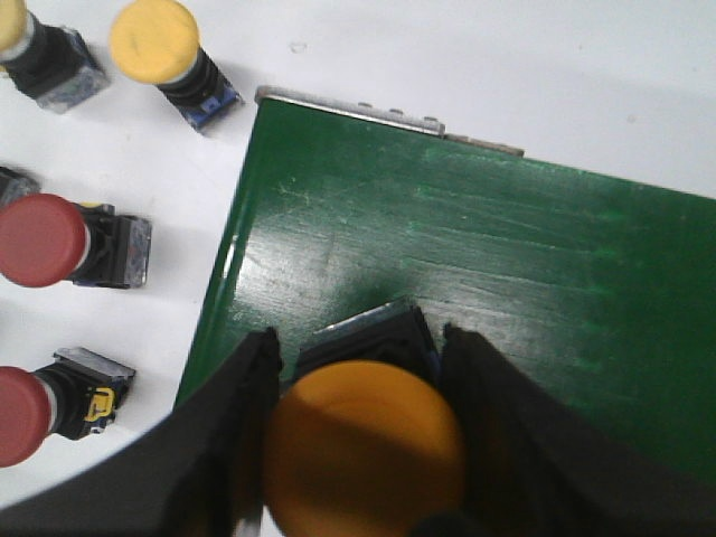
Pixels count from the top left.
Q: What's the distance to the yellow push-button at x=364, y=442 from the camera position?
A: Somewhere near 4.0 inches.
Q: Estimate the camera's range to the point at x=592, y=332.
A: About 8.3 inches.
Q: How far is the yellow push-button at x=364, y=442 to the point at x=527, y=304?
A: ~5.1 inches
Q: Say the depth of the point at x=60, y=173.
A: 11.8 inches, roughly.
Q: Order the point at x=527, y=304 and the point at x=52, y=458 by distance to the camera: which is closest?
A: The point at x=527, y=304 is closer to the camera.
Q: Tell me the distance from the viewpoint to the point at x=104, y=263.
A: About 9.9 inches.
